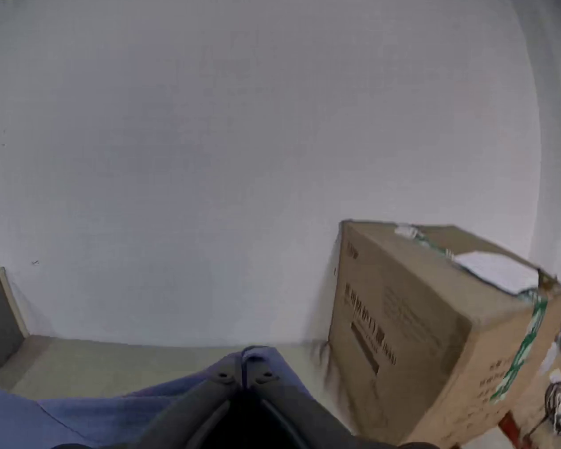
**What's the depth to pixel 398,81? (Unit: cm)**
78.1

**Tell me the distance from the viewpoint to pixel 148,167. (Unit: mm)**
730

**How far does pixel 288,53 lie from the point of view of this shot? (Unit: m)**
0.714

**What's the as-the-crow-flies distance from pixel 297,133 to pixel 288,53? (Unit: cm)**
27.5

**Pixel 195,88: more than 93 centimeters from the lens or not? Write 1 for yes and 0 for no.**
0

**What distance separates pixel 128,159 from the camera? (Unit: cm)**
71.0

